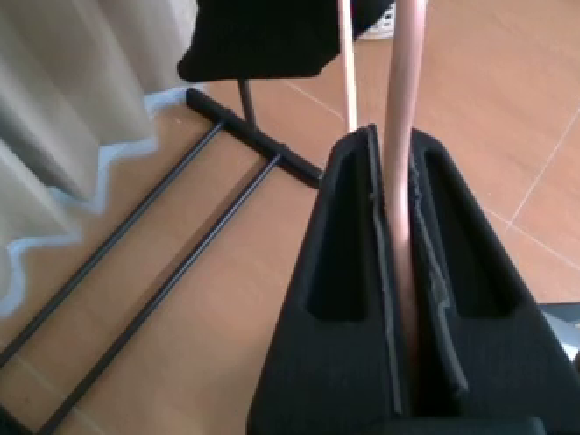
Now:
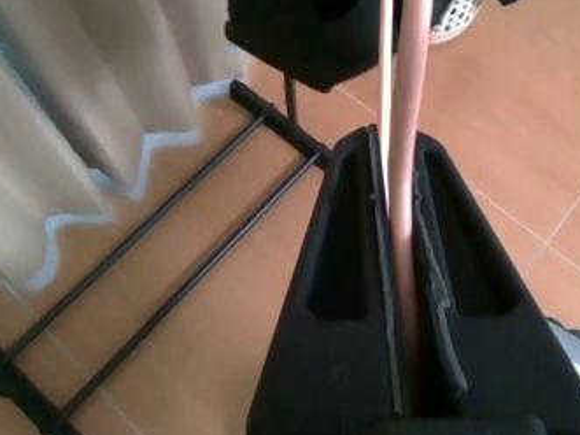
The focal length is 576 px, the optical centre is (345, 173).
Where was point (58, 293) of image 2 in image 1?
[25, 317]
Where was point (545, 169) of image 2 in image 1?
[503, 151]
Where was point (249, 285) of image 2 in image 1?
[220, 290]
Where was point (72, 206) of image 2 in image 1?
[34, 227]
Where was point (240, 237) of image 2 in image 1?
[207, 244]
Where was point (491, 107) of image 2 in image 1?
[446, 96]
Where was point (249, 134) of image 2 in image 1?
[209, 140]
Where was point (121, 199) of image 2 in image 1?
[84, 215]
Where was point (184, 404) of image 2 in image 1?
[163, 415]
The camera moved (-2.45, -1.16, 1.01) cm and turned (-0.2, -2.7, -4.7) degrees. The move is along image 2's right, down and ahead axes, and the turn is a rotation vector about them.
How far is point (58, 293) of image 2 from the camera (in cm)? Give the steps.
In image 1: (25, 317)
Lens distortion: small
Without the rotation = (25, 317) rotated by (0.2, 2.7, 4.7) degrees = (50, 286)
Shift in x = 50 - 58 = -8 px, too small to triangulate
Depth by eye ≈ 118.3 cm
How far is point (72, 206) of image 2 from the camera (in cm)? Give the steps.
In image 1: (34, 227)
Lens distortion: small
Without the rotation = (34, 227) rotated by (0.2, 2.7, 4.7) degrees = (65, 200)
Shift in x = 65 - 72 = -7 px, too small to triangulate
Depth by eye ≈ 120.0 cm
